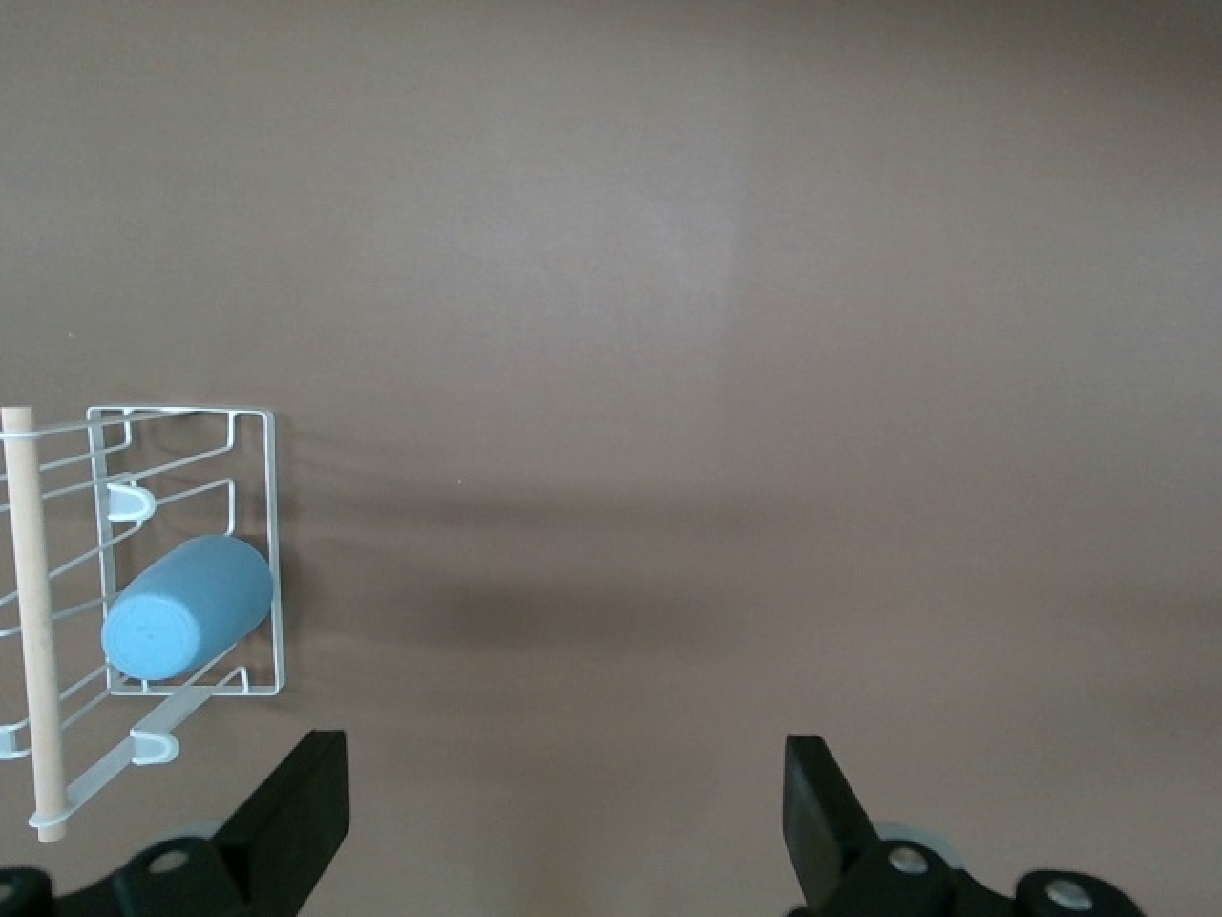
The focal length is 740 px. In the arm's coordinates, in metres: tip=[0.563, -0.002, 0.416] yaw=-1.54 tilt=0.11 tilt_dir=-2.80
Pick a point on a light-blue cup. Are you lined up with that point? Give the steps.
Light-blue cup: at (205, 593)
Spot straight below the gripper: (586, 445)
Error right in the image ≈ -0.246 m
Error up in the image ≈ -0.071 m
Image right, in the arm's axes = (cos(yaw), sin(yaw)) = (cos(-1.54), sin(-1.54)) = (0.031, -1.000)
Image up, in the arm's axes = (-sin(yaw), cos(yaw)) = (1.000, 0.031)
Move = error right × image right + error up × image up = -0.246 × (0.031, -1.000) + (-0.071) × (1.000, 0.031) = (-0.079, 0.244) m
Goal = tip + move = (0.563, -0.002) + (-0.079, 0.244) = (0.484, 0.242) m
Length of the move = √((-0.079)² + 0.244²) = 0.256 m
Lined up (within 0.02 m)? 0.256 ≥ 0.02, so no
